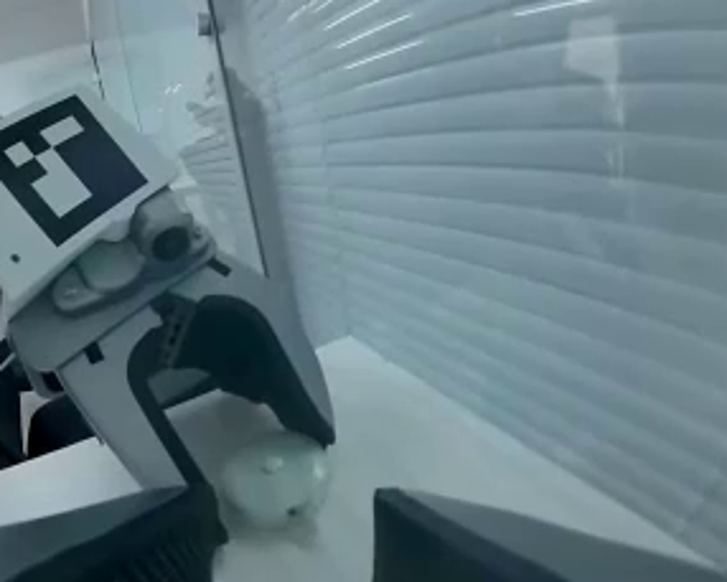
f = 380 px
Query: The surface at (306,41) and the surface at (407,463): which of them is farther from the lens?
Result: surface at (306,41)
Query: How far off is the surface at (250,351) from whoever took this picture? Use centimetres.
Result: 19.9
Query: How far is the surface at (85,324) from where the picture was taken? Use centimetres.
Result: 13.2
Query: Measure how much further back the surface at (542,87) is relative to the surface at (247,547). Use centimetres.
Result: 4.3
Query: Quick one: depth of the surface at (344,298)? Use centimetres.
Result: 42.1
Query: What's the spatial distance between the surface at (306,41) and the surface at (247,547)? Use centimetres.
Result: 40.1
